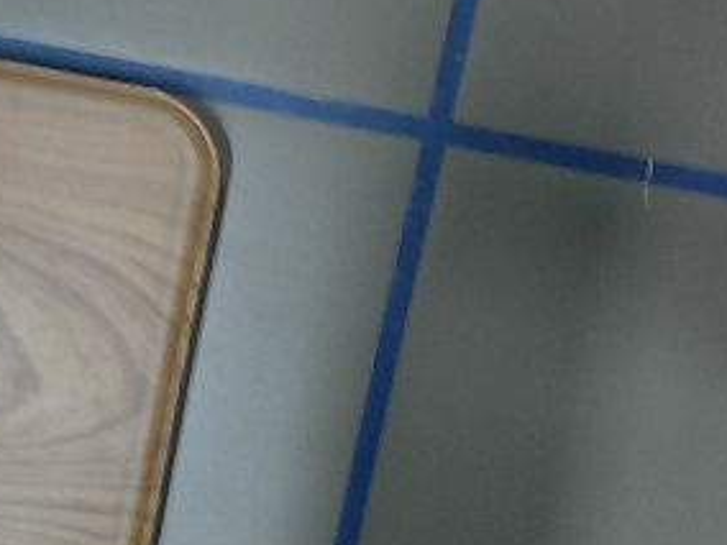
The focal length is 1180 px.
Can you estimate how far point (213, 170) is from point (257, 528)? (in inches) 6.0 in
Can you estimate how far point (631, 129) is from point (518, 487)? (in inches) 6.1 in
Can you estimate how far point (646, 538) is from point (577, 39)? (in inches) 8.3 in
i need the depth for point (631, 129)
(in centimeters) 48.1 cm
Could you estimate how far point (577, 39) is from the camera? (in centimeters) 47.4 cm
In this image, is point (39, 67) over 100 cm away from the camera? No
